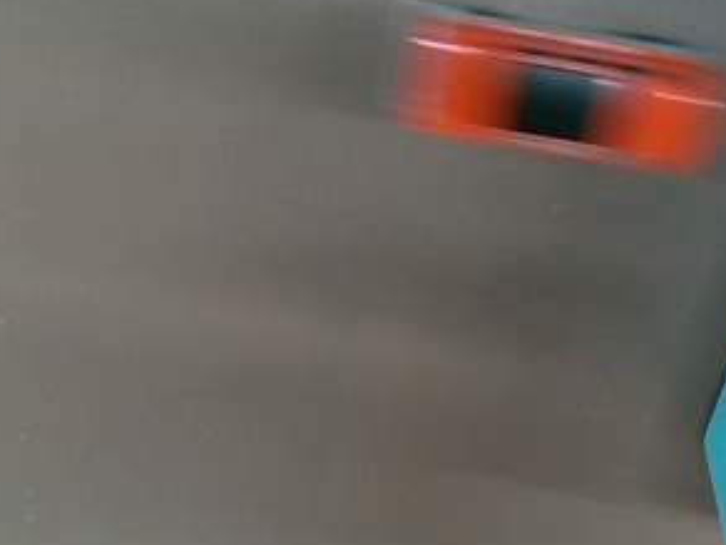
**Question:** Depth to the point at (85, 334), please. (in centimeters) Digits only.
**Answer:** 49.1

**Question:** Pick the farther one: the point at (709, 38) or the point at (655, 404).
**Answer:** point at (655, 404)

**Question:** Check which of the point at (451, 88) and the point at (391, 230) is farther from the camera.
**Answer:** point at (391, 230)

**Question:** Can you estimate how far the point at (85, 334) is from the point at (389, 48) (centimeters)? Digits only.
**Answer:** 21.0

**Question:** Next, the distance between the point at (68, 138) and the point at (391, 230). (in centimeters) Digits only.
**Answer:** 15.7

